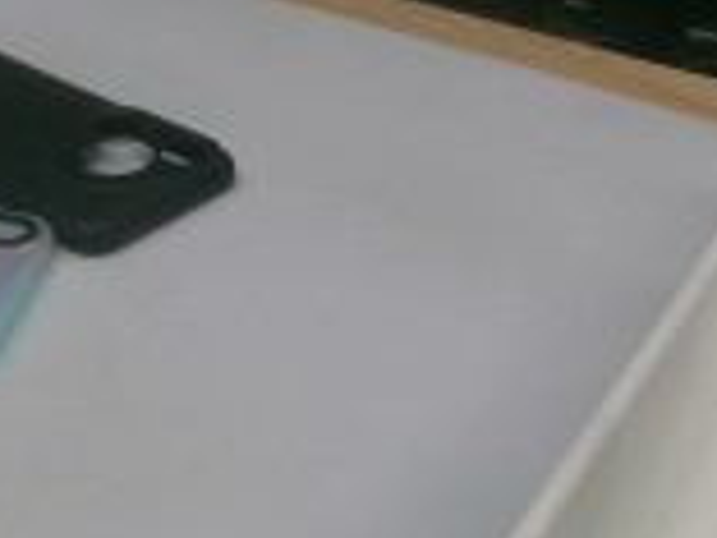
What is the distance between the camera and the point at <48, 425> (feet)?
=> 0.8
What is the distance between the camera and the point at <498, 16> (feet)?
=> 6.6
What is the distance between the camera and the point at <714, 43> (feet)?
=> 6.6
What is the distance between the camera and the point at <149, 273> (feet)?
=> 1.0
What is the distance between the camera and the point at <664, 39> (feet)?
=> 5.9
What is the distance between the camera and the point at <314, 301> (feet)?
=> 1.0
